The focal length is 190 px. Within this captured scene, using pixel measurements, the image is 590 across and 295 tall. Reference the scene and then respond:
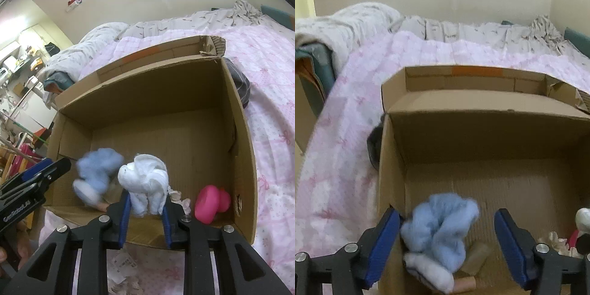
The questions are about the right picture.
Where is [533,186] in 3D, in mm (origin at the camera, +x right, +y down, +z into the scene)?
(133, 55, 243)

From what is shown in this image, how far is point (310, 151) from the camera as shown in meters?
0.305

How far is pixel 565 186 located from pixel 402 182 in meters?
0.246

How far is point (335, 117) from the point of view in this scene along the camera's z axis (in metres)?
0.332

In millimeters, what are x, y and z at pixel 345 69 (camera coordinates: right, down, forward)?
(-249, -204, 403)

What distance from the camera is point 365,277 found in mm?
58

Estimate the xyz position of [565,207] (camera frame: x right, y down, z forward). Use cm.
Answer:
(18.5, 8.7, 22.3)

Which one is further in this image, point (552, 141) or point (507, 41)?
point (507, 41)

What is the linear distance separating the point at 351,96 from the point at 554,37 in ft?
4.915

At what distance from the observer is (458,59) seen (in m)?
0.614

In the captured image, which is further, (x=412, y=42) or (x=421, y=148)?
(x=412, y=42)

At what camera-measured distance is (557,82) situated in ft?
0.964

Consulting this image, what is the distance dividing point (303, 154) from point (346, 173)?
0.832 metres

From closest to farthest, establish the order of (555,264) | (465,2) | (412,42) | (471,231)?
(555,264) → (471,231) → (412,42) → (465,2)

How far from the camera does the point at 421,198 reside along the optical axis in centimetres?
23.1

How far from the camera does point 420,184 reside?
0.793ft

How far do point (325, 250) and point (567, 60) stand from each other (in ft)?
3.802

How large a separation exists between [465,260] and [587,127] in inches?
9.17

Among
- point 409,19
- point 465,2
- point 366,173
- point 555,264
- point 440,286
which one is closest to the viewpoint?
point 555,264

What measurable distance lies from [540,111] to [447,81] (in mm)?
194

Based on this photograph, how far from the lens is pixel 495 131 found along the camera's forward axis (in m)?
0.202

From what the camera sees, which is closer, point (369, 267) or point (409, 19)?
point (369, 267)

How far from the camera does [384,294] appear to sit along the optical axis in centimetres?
9.7
